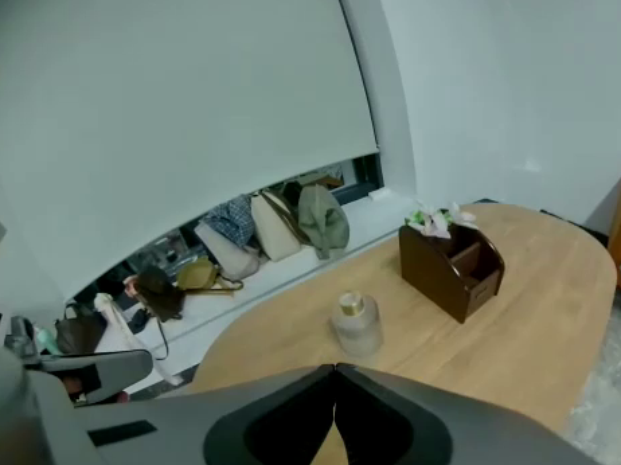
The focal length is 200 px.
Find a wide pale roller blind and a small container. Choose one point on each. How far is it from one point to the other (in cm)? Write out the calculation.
Wide pale roller blind: at (178, 118), depth ≈ 53.3 cm
Small container: at (356, 323), depth ≈ 24.7 cm
Offset in the image plane ≈ 83.8 cm
Depth offset = 53.3 − 24.7 = 28.6 cm
Distance = √(offset in the image plane² + depth offset²) = √(83.8² + 28.6²) = 88.5 cm
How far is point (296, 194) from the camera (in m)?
1.070
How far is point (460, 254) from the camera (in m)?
0.287
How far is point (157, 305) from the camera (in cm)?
56.5
